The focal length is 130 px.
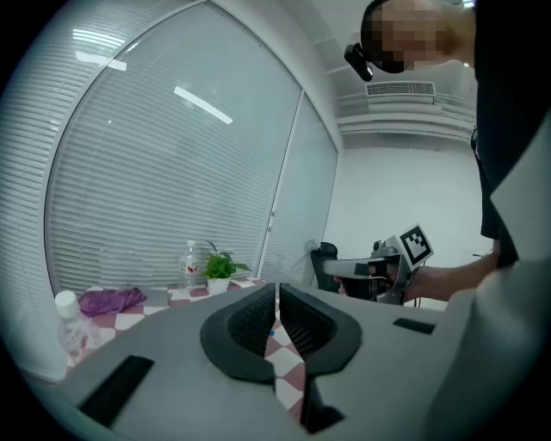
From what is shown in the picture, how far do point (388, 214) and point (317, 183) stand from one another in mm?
1061

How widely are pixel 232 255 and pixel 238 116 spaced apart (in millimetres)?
777

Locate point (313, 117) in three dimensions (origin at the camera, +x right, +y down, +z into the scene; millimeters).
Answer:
(416, -1125, 1173)

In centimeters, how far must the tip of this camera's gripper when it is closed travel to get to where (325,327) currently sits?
5.9

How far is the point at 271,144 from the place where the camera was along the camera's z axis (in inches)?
31.31

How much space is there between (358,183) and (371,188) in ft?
0.64

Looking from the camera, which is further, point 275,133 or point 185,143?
point 275,133

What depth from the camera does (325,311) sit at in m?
0.06

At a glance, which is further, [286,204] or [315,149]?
[315,149]

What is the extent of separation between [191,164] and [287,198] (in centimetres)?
69.5

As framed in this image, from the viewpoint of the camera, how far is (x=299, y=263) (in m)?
1.32

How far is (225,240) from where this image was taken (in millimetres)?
665

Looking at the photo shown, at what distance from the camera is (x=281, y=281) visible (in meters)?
1.12

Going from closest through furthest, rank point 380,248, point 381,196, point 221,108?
point 380,248 < point 221,108 < point 381,196

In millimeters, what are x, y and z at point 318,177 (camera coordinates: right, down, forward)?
(490, -480, 1392)

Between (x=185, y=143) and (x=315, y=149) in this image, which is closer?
(x=185, y=143)

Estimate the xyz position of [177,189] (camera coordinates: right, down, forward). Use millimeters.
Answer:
(-408, -129, 457)

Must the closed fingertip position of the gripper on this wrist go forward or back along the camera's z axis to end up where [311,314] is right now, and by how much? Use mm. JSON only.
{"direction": "back", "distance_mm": 43}

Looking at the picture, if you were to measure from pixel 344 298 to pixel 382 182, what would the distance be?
2.09 m

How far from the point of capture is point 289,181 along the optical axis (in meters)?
0.99

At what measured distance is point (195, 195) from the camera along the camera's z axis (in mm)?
516

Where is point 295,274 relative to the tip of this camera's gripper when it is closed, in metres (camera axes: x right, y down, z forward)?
(0.203, 0.523, 1.195)

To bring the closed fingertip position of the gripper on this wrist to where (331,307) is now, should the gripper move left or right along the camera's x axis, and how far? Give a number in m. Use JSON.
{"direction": "right", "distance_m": 0.025}

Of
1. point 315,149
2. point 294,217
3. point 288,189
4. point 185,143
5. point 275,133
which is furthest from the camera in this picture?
point 315,149

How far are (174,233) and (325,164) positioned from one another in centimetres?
166.9

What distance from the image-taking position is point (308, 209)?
1.30 m

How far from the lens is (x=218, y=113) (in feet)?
1.65
